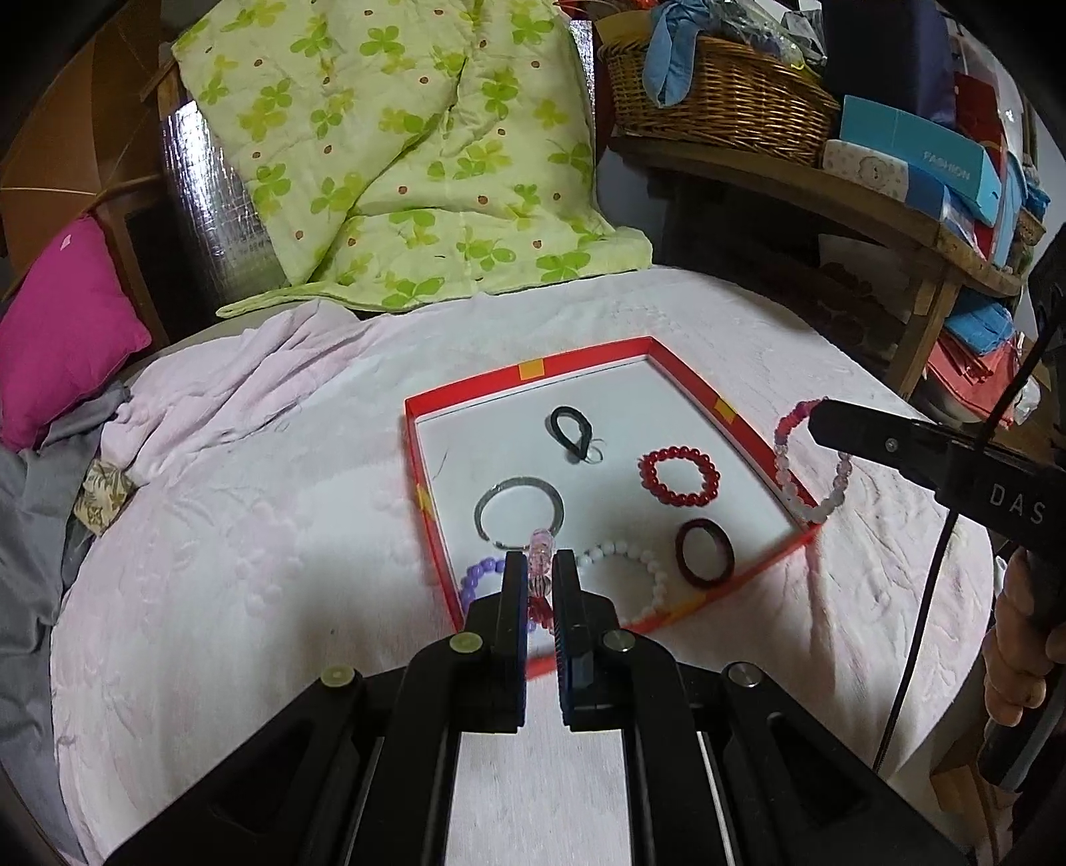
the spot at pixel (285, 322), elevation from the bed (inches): 2.9
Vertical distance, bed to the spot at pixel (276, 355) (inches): 1.9
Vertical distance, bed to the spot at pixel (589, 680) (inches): 6.7
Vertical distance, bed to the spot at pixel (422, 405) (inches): 0.9
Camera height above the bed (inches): 9.8
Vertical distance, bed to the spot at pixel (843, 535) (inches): 0.0
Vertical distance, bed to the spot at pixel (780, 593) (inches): 0.0
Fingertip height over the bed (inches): 5.1
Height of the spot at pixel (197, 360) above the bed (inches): 2.7
